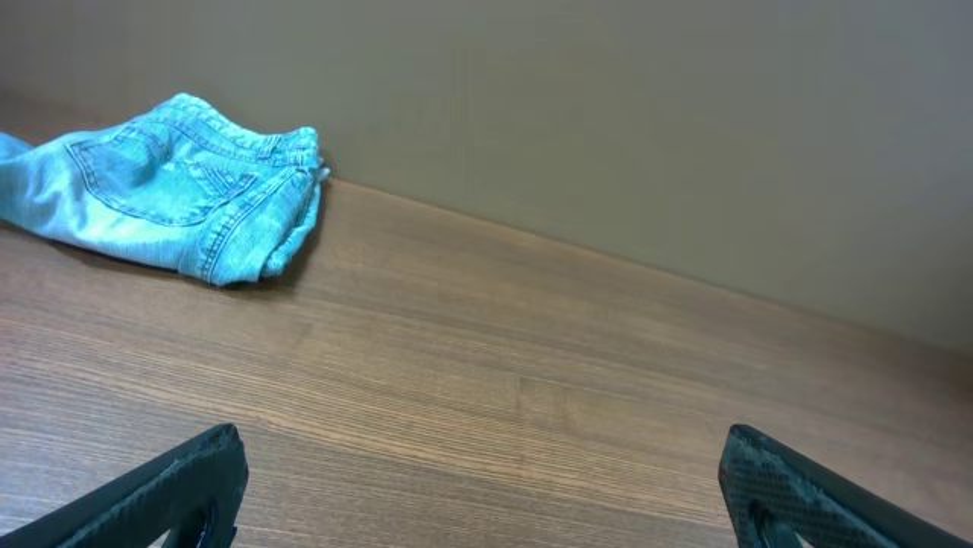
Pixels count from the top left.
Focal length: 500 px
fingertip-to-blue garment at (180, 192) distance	430 millimeters
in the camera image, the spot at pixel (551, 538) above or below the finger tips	below
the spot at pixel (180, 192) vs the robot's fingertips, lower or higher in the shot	higher
